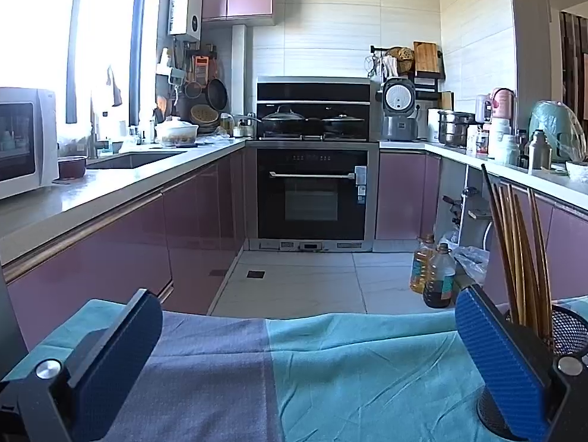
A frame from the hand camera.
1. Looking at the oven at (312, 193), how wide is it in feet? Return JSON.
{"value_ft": 2.7}
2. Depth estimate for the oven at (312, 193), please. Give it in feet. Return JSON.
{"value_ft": 8.0}
